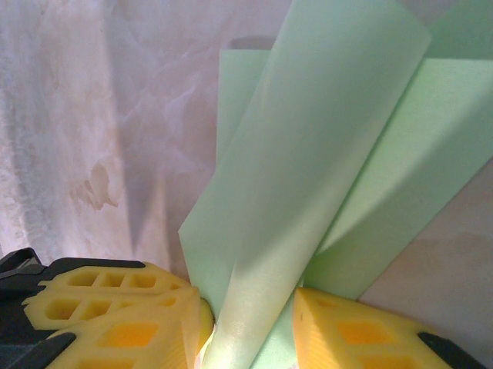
To point right at the pale green paper located at (344,58), I need to shift 0.020 m right and 0.069 m up.
The pale green paper located at (344,58) appears at a camera distance of 0.065 m.
